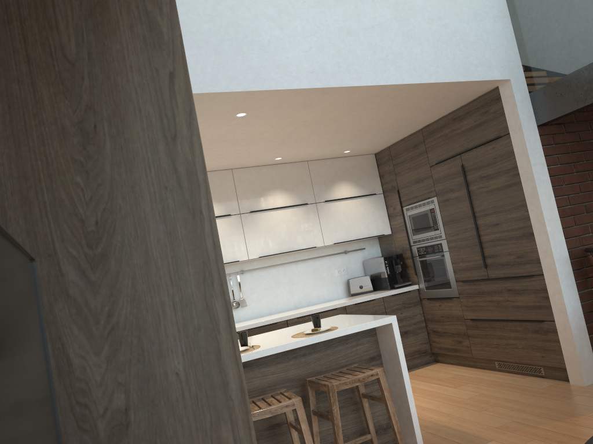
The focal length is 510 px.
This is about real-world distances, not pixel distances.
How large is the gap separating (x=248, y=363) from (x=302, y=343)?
37cm

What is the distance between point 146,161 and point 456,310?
4.87 meters

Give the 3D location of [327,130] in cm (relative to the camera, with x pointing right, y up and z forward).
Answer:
(27, 80, 450)

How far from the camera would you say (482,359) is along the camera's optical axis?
4.84 m

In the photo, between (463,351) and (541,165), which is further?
(463,351)

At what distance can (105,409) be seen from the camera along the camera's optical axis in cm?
50

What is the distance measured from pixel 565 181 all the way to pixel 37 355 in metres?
4.41

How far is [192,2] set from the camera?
10.3 feet

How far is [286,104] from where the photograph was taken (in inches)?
141

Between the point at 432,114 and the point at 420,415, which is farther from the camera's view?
the point at 432,114

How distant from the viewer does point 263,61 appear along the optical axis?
324cm

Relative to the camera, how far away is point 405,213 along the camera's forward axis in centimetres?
555

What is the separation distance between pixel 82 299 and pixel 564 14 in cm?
421

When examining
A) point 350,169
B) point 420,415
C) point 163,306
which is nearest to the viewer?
point 163,306

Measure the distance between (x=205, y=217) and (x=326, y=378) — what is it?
8.71 feet

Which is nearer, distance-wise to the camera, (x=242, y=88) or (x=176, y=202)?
(x=176, y=202)

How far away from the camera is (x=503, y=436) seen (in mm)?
3190

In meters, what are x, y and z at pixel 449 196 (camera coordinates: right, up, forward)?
(1.45, 0.24, 4.88)

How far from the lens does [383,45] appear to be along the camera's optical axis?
3.62 m

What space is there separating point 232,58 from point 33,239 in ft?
9.39

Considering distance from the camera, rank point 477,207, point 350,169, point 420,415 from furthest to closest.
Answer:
point 350,169
point 477,207
point 420,415

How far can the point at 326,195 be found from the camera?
5612 millimetres

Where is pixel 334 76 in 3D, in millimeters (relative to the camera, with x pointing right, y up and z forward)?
(253, 971, 3424)
